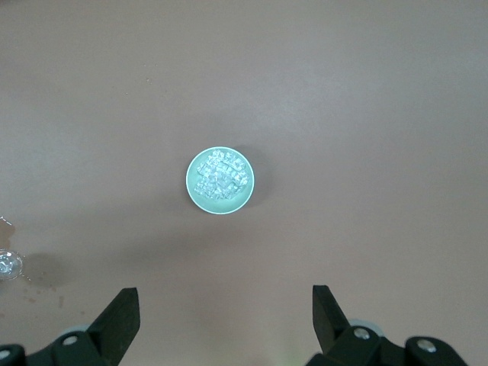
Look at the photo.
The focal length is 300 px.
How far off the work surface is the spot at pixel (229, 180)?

Its height is 2.8 cm.

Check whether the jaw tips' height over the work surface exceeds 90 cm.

Nope.

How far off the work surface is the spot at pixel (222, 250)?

It's 0.0 cm up.

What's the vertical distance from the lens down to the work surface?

It's 63.1 cm up.

